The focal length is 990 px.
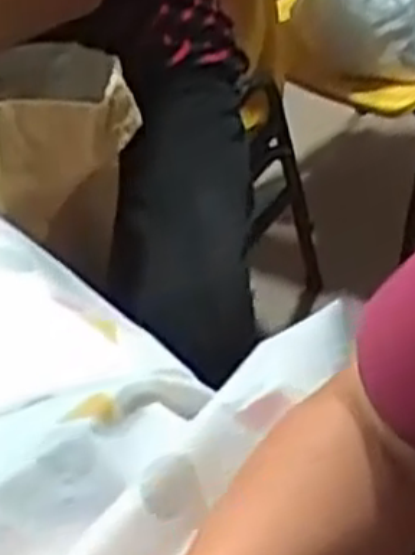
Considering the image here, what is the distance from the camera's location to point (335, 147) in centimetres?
163.9

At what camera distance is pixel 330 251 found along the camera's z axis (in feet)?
5.79

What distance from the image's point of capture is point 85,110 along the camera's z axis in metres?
0.72

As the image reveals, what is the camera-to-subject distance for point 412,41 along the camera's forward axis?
4.022ft

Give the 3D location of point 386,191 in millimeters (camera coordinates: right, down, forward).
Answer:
(317, -151, 1753)

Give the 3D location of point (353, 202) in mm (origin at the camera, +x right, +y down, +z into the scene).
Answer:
(254, -129, 1727)

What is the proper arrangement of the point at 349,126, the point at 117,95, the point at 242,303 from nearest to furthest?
the point at 117,95, the point at 242,303, the point at 349,126

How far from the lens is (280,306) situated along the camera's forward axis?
1.39 meters

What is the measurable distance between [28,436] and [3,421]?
0.02 meters

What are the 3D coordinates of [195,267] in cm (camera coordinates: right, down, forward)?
(-1.1, -0.8, 87.8)

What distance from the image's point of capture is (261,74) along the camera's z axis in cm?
112.0

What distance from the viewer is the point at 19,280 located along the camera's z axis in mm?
641

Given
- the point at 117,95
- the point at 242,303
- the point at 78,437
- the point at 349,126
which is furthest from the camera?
the point at 349,126

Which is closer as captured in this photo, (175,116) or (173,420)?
(173,420)

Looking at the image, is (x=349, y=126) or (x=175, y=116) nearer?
(x=175, y=116)

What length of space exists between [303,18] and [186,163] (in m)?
0.49

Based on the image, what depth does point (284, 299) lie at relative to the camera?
4.597 feet

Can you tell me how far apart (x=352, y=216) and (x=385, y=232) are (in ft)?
0.29

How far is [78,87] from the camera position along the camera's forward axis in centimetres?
93.6

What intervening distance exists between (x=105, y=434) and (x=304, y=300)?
0.90 meters

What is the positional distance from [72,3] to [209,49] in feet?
0.62

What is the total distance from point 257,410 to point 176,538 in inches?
3.00
